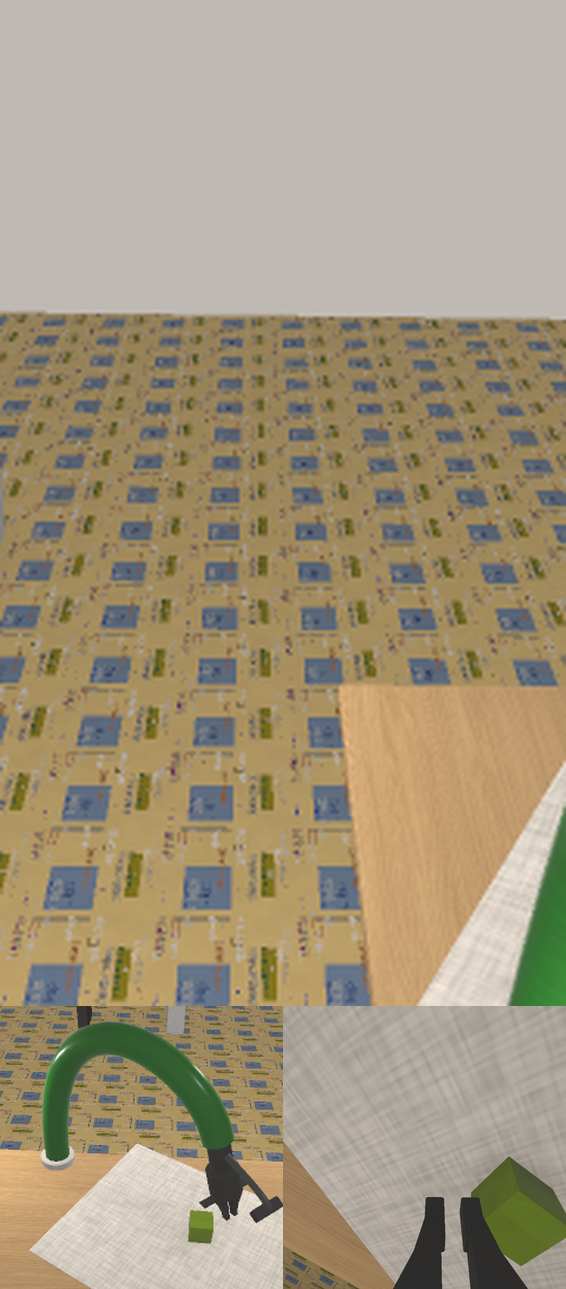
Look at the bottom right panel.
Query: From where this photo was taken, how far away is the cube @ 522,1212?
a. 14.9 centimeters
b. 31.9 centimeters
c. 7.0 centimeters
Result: a. 14.9 centimeters
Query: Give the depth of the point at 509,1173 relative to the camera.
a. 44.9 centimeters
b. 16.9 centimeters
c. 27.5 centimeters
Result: b. 16.9 centimeters
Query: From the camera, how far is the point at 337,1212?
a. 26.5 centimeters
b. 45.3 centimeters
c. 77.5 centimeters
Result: a. 26.5 centimeters
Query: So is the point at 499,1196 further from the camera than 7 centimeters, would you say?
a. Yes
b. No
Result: a. Yes
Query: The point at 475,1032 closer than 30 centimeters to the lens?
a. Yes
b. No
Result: a. Yes
